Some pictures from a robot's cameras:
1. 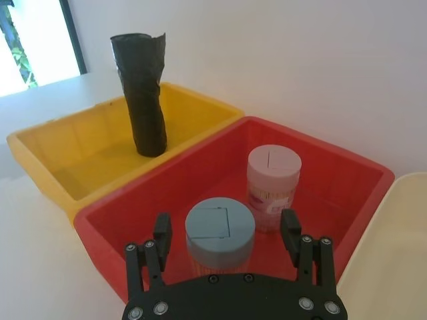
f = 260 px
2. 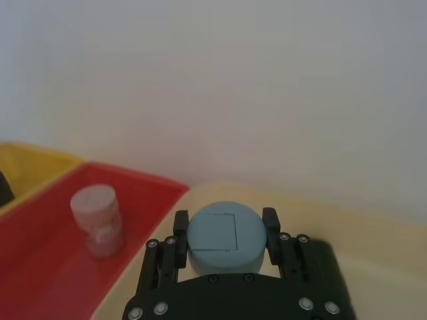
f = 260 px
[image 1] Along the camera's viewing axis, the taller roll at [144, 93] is 302 mm out.
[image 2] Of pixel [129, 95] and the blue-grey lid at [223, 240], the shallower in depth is the blue-grey lid at [223, 240].
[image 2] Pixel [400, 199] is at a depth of 356 mm.
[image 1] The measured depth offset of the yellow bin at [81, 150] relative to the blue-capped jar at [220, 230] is 219 mm.
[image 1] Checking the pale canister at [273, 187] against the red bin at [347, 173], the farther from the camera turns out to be the red bin.
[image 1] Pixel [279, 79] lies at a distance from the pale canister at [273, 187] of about 192 mm.
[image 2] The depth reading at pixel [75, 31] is 379 mm.
